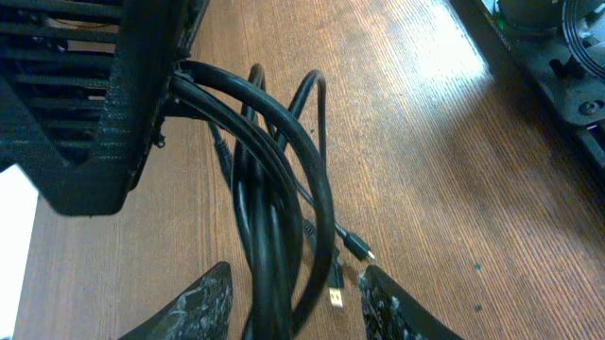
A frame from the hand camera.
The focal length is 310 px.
**Question:** Tell me the gap between the fingertips and the gold-tipped plug at [337, 297].
**Answer:** About 0.188 m from the gold-tipped plug at [337, 297].

